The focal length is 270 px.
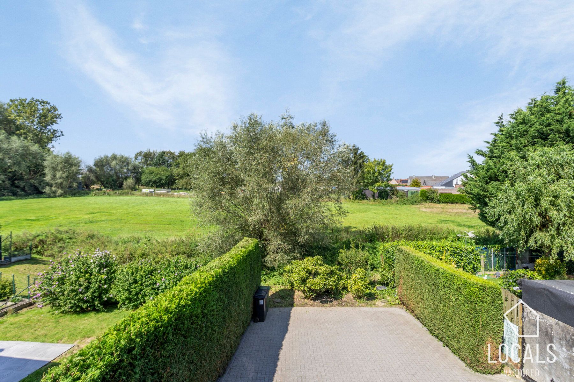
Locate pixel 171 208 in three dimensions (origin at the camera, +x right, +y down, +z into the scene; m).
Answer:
(-14.93, 2.29, 34.41)

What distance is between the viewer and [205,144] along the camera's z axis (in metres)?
15.2

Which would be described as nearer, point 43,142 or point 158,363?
point 158,363

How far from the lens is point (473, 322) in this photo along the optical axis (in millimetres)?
6082

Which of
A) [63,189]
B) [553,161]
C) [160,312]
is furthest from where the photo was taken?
[63,189]

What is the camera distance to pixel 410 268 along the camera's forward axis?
9.23 m

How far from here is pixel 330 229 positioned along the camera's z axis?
1838cm

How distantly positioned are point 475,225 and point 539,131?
16539mm

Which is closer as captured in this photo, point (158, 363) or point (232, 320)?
point (158, 363)

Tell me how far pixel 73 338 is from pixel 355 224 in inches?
914

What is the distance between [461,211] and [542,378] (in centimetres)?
3879

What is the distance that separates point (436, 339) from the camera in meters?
7.52

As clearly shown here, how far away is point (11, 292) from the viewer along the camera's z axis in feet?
33.1

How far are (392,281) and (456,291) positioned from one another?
5490 mm

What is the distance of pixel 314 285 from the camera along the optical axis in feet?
34.0

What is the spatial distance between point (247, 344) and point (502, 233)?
43.5 feet

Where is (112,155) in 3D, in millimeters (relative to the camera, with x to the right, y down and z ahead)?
(-40625, -8214, 61938)

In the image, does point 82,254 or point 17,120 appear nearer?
point 82,254

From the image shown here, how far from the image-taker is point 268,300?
955cm

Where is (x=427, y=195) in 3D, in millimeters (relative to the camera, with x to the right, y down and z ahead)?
(26726, 938, 50438)

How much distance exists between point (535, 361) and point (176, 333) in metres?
7.13

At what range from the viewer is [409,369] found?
611 cm

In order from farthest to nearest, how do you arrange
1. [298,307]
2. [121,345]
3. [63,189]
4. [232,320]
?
[63,189] → [298,307] → [232,320] → [121,345]
